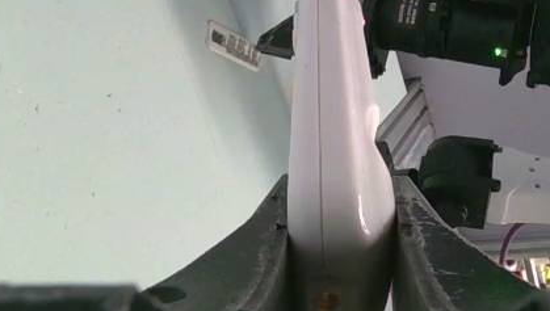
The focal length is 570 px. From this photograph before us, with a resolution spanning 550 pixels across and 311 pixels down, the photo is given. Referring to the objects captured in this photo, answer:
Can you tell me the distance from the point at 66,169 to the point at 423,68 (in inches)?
24.62

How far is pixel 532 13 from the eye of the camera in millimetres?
380

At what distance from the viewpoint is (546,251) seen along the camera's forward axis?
0.839m

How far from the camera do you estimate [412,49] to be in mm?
422

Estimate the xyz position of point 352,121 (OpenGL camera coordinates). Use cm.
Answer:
(1.7, 0.7, -12.0)

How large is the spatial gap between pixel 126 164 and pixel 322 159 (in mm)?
270

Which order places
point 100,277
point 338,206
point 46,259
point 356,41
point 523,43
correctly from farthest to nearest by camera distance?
point 523,43 → point 100,277 → point 46,259 → point 356,41 → point 338,206

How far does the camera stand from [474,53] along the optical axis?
0.402 meters

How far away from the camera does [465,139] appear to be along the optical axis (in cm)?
54.1

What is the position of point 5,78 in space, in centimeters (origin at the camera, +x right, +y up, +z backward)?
(-13.5, 4.0, -30.5)

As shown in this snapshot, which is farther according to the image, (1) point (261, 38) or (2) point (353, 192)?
(1) point (261, 38)

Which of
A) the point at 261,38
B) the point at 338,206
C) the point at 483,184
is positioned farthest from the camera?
the point at 483,184

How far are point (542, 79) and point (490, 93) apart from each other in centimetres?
44.1

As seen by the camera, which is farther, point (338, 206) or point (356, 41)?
point (356, 41)

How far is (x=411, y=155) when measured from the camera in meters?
0.771

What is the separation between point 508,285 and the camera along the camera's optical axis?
7.7 centimetres

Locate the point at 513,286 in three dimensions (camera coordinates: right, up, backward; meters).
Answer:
(0.033, -0.018, -0.076)

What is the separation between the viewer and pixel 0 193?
0.298 metres

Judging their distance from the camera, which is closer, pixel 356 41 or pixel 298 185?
pixel 298 185

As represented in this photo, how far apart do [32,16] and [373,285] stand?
0.279 metres

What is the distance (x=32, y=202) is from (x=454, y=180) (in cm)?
35.4

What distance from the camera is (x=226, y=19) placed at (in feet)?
1.525
